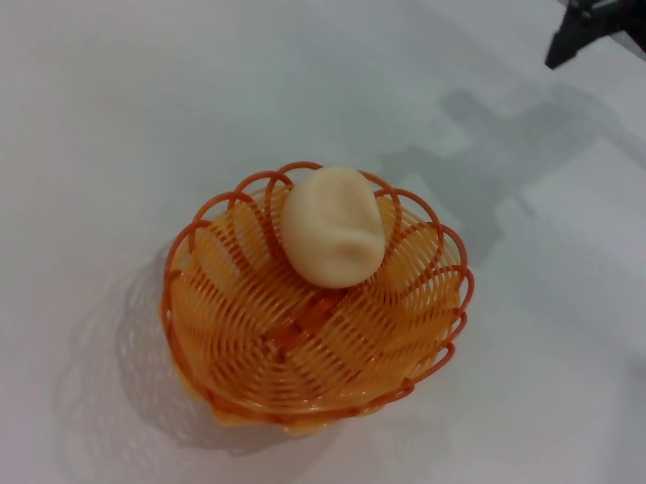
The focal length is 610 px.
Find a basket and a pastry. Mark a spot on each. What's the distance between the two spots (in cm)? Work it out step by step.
Basket: at (263, 344), depth ≈ 28.5 cm
Pastry: at (332, 227), depth ≈ 30.0 cm
Difference across the image ≈ 6.4 cm
Depth difference = 30.0 − 28.5 = 1.5 cm
Distance = √(difference across the image² + depth difference²) = √(6.4² + 1.5²) = 6.6 cm
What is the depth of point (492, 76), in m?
0.567
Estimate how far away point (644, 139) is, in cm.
60.6
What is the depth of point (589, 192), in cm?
50.4
